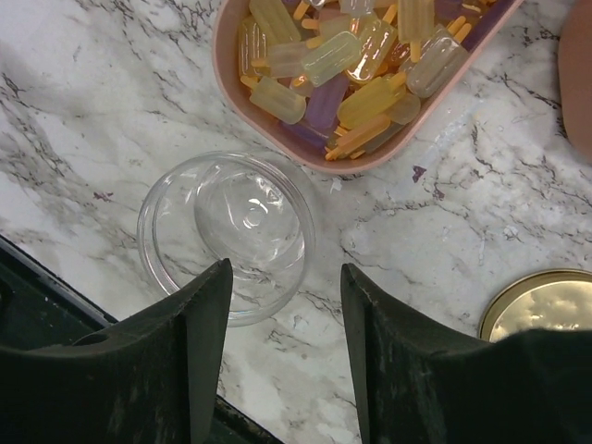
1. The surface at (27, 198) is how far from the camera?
It's about 9.8 inches away.
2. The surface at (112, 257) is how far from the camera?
It's about 9.8 inches away.
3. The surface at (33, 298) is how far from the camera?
It's about 10.6 inches away.
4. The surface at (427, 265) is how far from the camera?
It's about 8.5 inches away.
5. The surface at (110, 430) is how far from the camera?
It's about 2.3 inches away.
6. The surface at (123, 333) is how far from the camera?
It's about 3.1 inches away.
